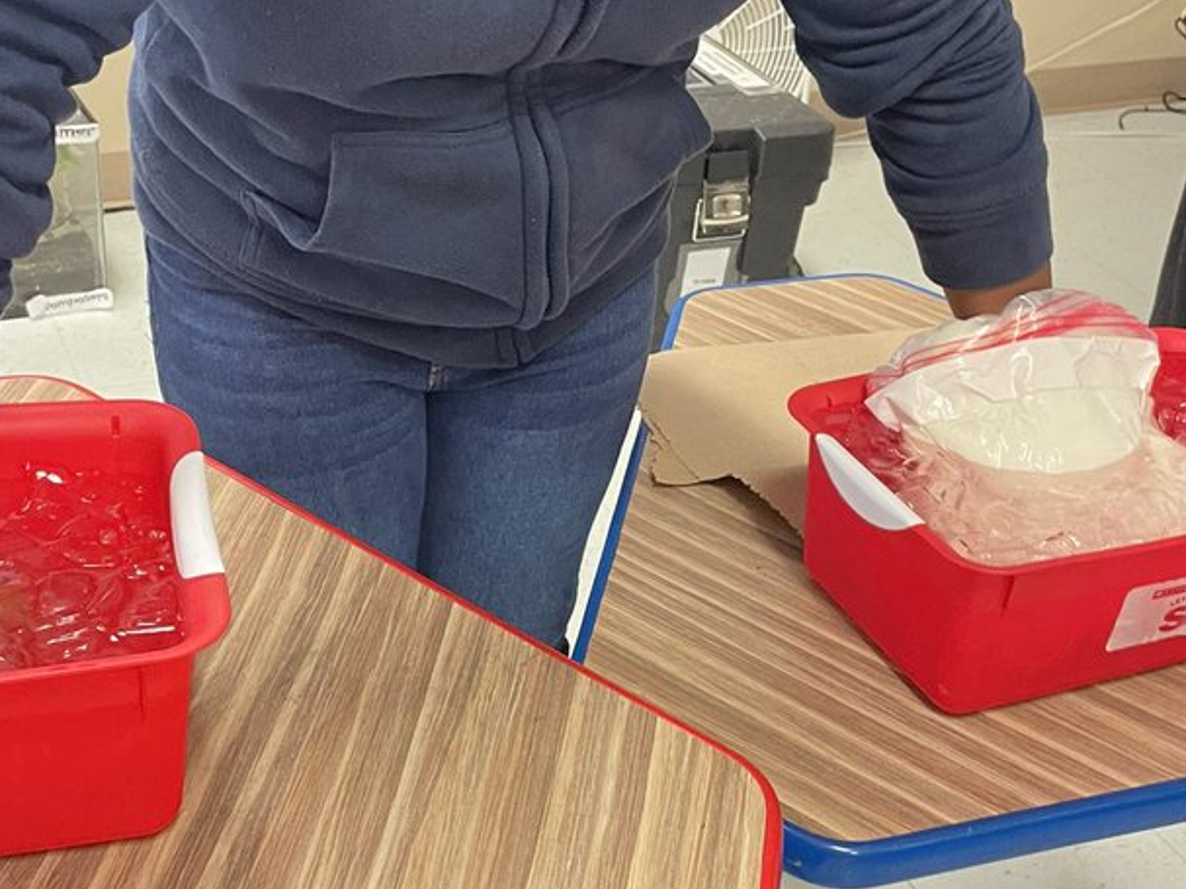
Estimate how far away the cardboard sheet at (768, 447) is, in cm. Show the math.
Edges: (652, 357), (888, 357)
Physical size ≈ 17.2 cm
Size in pixels = 888 − 652 = 236 px
Focal length ≈ 1690 px
Distance from the camera = focal length × physical size ÷ size in pixels = 1690 × 17.2 ÷ 236 = 123.2 cm
